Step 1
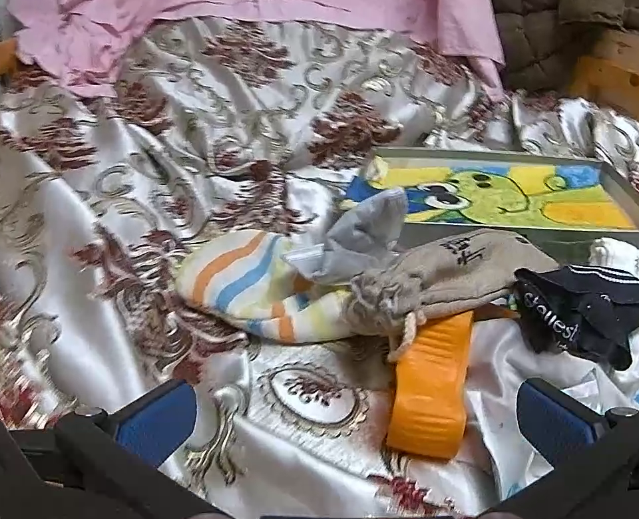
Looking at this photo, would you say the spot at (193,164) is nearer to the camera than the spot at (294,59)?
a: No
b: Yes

b

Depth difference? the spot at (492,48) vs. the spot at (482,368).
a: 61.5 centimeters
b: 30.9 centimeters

a

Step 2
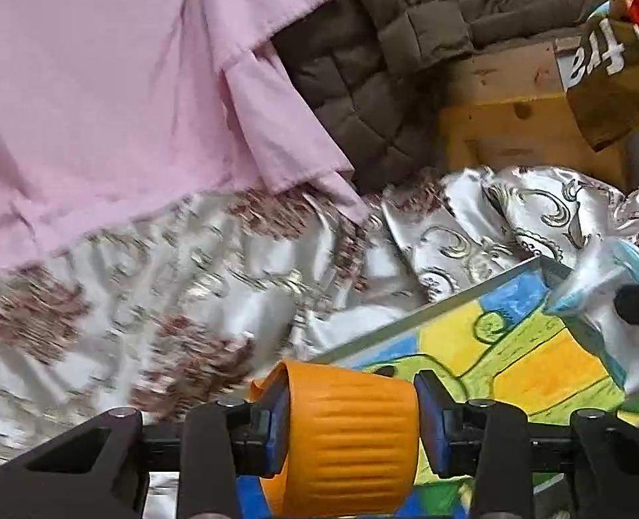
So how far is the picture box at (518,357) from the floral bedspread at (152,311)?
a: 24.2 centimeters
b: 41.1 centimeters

b

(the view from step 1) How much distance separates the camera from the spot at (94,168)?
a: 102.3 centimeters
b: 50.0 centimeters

b

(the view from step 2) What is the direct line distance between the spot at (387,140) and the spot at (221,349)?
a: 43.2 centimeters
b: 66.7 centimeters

a

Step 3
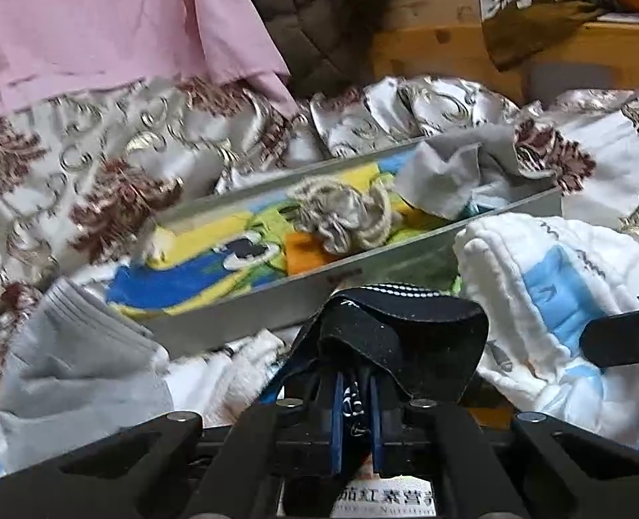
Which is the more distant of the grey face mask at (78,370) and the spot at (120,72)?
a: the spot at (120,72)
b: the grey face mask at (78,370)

a

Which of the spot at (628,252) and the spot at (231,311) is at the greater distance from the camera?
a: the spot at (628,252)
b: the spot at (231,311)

b

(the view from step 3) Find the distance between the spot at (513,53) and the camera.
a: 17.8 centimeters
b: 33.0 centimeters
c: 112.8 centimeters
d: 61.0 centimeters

d

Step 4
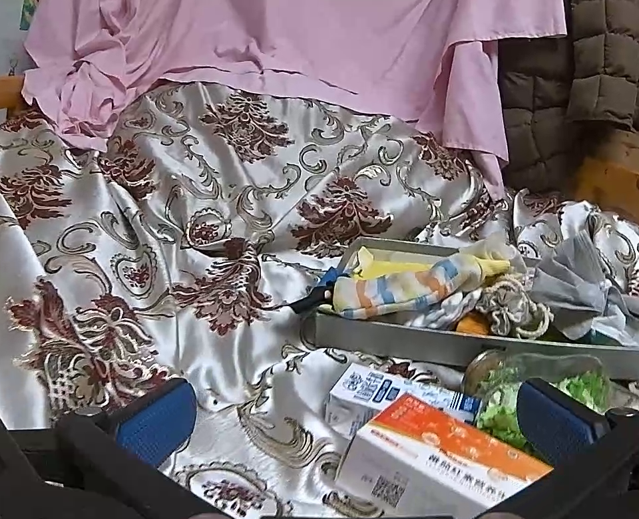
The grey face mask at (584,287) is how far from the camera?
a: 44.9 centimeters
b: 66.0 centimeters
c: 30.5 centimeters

a

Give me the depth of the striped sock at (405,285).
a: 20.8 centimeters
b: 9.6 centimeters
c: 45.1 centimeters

c

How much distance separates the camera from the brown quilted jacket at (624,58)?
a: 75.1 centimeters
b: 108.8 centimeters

a

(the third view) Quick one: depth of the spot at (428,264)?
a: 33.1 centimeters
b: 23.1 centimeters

a

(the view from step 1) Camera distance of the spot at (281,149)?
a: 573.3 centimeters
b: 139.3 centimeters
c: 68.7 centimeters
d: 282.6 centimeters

c

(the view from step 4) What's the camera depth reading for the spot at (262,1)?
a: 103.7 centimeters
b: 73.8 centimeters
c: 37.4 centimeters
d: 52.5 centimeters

a

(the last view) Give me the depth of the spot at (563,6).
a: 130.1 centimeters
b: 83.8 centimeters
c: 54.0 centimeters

b

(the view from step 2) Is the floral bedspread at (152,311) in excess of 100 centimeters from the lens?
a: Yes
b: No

b

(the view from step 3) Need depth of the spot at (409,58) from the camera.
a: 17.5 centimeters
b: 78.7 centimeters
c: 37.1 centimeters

b

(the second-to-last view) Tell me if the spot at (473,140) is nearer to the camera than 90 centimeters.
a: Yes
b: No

a

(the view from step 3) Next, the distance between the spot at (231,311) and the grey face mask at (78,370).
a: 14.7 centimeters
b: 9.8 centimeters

a

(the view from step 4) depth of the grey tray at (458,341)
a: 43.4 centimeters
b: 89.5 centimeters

a

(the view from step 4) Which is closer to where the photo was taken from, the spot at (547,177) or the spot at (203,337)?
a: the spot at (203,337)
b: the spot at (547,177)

a

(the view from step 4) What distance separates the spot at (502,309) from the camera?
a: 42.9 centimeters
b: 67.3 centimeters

a

